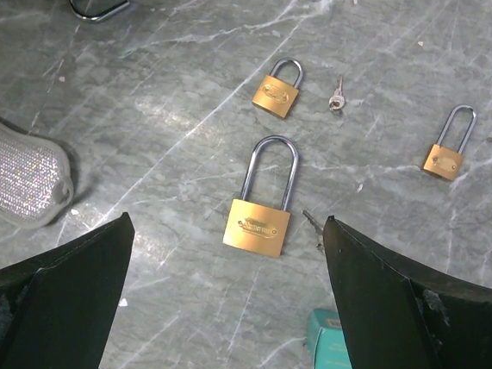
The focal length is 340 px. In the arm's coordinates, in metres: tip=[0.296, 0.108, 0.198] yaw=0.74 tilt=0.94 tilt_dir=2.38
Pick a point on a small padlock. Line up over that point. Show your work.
Small padlock: at (275, 96)
Where the gripper would land: (252, 215)
Offset right in the image ≈ 0.022 m
Offset up in the image ≈ 0.114 m
Image right, in the arm's axes = (cos(yaw), sin(yaw)) = (cos(0.74), sin(0.74)) = (0.738, 0.674)
Image up, in the arm's axes = (-sin(yaw), cos(yaw)) = (-0.674, 0.738)
Move = offset right · image right + offset up · image up = 0.022 · (0.738, 0.674) + 0.114 · (-0.674, 0.738) = (-0.061, 0.099) m
New position = tip + move = (0.296, 0.108) + (-0.061, 0.099) = (0.235, 0.207) m
Length of the move = √((-0.061)² + 0.099²) = 0.116 m
Lined up to begin with (within 0.02 m)? 0.116 ≥ 0.02, so no
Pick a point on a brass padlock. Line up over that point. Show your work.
Brass padlock: at (255, 227)
Where the gripper would land: (252, 215)
Offset right in the image ≈ 0.002 m
Offset up in the image ≈ -0.011 m
Image right, in the arm's axes = (cos(yaw), sin(yaw)) = (cos(0.74), sin(0.74)) = (0.738, 0.674)
Image up, in the arm's axes = (-sin(yaw), cos(yaw)) = (-0.674, 0.738)
Move = offset right · image right + offset up · image up = 0.002 · (0.738, 0.674) + (-0.011) · (-0.674, 0.738) = (0.009, -0.007) m
New position = tip + move = (0.296, 0.108) + (0.009, -0.007) = (0.305, 0.101) m
Length of the move = √(0.009² + (-0.007)²) = 0.011 m
Lined up to begin with (within 0.02 m)? 0.011 < 0.02, so yes
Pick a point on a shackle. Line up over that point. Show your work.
Shackle: at (275, 138)
Where the gripper would land: (252, 215)
Offset right in the image ≈ 0.021 m
Offset up in the image ≈ 0.074 m
Image right, in the arm's axes = (cos(yaw), sin(yaw)) = (cos(0.74), sin(0.74)) = (0.738, 0.674)
Image up, in the arm's axes = (-sin(yaw), cos(yaw)) = (-0.674, 0.738)
Move = offset right · image right + offset up · image up = 0.021 · (0.738, 0.674) + 0.074 · (-0.674, 0.738) = (-0.034, 0.069) m
New position = tip + move = (0.296, 0.108) + (-0.034, 0.069) = (0.262, 0.177) m
Length of the move = √((-0.034)² + 0.069²) = 0.077 m
Lined up to begin with (within 0.02 m)? 0.077 ≥ 0.02, so no
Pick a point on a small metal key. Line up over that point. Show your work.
Small metal key: at (338, 102)
Where the gripper would land: (252, 215)
Offset right in the image ≈ 0.083 m
Offset up in the image ≈ 0.110 m
Image right, in the arm's axes = (cos(yaw), sin(yaw)) = (cos(0.74), sin(0.74)) = (0.738, 0.674)
Image up, in the arm's axes = (-sin(yaw), cos(yaw)) = (-0.674, 0.738)
Move = offset right · image right + offset up · image up = 0.083 · (0.738, 0.674) + 0.110 · (-0.674, 0.738) = (-0.013, 0.137) m
New position = tip + move = (0.296, 0.108) + (-0.013, 0.137) = (0.283, 0.245) m
Length of the move = √((-0.013)² + 0.137²) = 0.138 m
Lined up to begin with (within 0.02 m)? 0.138 ≥ 0.02, so no
